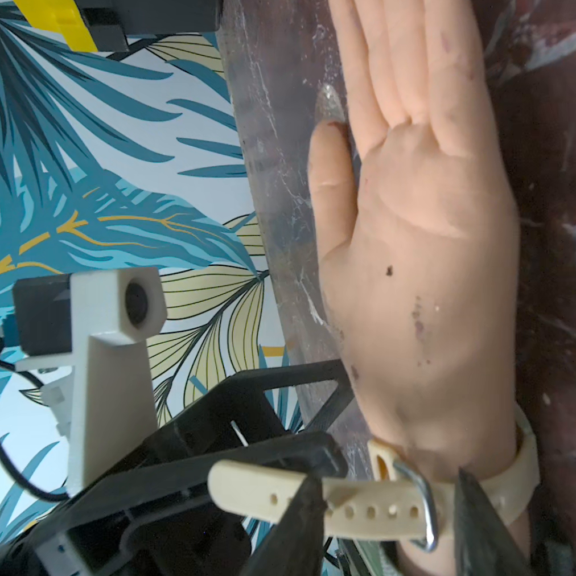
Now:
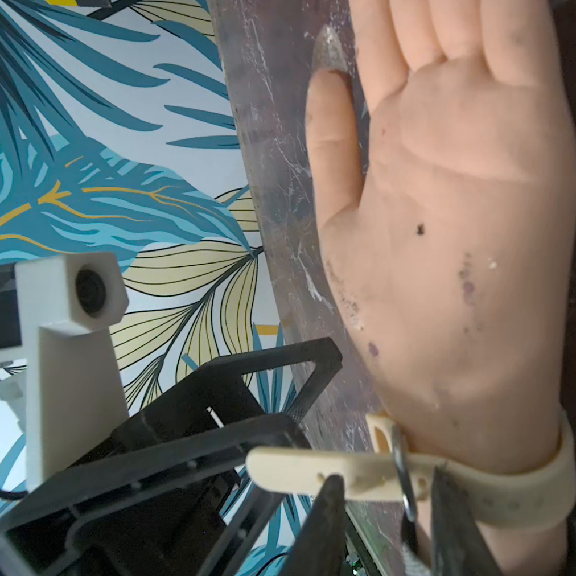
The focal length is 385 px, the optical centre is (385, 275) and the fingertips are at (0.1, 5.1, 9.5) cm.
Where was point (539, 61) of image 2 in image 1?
[472, 135]
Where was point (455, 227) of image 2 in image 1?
[411, 273]
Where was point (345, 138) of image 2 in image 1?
[341, 182]
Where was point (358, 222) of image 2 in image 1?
[347, 259]
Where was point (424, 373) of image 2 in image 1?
[391, 399]
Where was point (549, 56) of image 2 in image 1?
[484, 131]
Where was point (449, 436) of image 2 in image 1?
[420, 455]
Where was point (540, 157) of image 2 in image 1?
[473, 217]
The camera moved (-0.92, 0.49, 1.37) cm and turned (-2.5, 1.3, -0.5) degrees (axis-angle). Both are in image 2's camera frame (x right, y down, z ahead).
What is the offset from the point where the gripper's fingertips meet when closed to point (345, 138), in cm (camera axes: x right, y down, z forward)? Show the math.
Match in image 1: (341, 182)
Lens distortion: small, but non-square pixels can throw off triangulation
Estimated depth ≈ 13.2 cm
Right of the camera ≈ -1.4 cm
Down from the camera ≈ -4.4 cm
From the fingertips = (right, down, depth) - fingertips = (-1.4, -4.4, 13.2) - (0.1, 5.1, 9.5) = (-1.5, -9.5, 3.7) cm
Between the fingers? no
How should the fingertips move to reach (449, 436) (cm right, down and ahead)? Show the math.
Match in image 1: (420, 455)
Lens distortion: small
Without the rotation = (420, 455) rotated by (2.5, -1.3, 0.5) degrees = (409, 435)
Disparity in x = 409 - 449 = -40 px
Pixels from centre = 409 - 385 = 24 px
Depth = (focal length × move right - pixels from centre × move ahead) / disparity = (385 × (-0.92) - 24 × 1.37) / (-40) = (-354.2 - 32.88) / (-40) = -387.08 / (-40) = 9.7 cm
Right of the camera ≈ 1.6 cm
Down from the camera ≈ 3.8 cm
From the fingertips = (right, down, depth) - fingertips = (1.6, 3.8, 9.7) - (0.1, 5.1, 9.5) = (1.5, -1.3, 0.2) cm
Between the fingers? maybe
